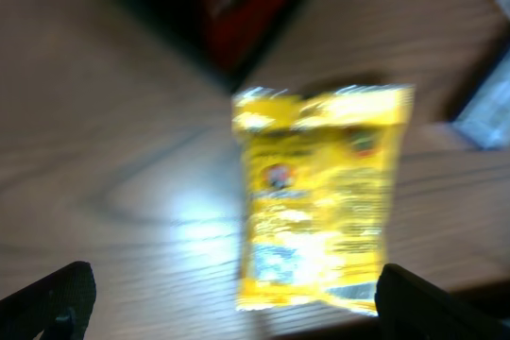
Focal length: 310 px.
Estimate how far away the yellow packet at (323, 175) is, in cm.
22.7
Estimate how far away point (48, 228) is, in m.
0.242
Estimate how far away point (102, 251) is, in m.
0.249
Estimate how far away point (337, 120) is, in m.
0.214
